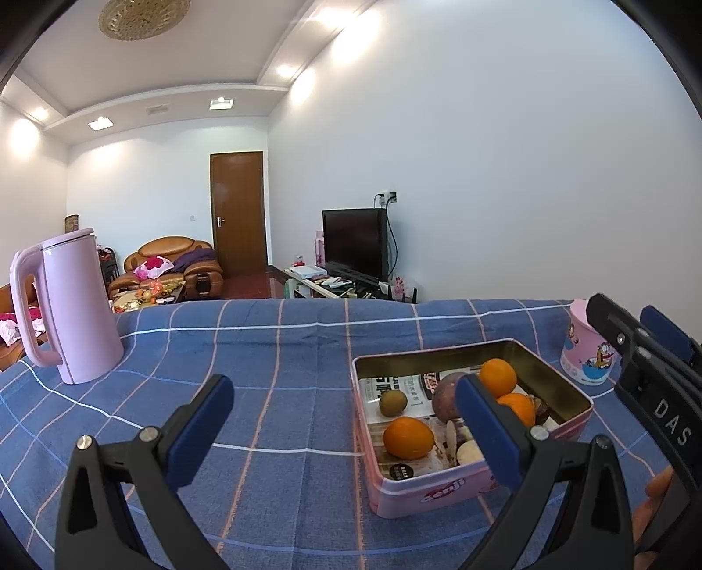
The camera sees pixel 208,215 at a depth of 3649 millimeters.
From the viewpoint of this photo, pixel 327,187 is 2297 millimeters away.
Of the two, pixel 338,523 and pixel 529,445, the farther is pixel 338,523.
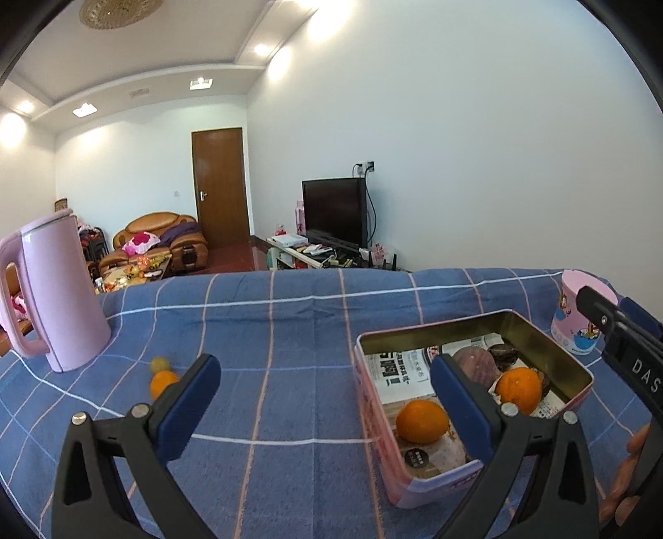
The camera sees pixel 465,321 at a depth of 242 millimeters.
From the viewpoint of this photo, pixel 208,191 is 3646 millimeters away.
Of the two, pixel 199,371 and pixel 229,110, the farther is pixel 229,110.
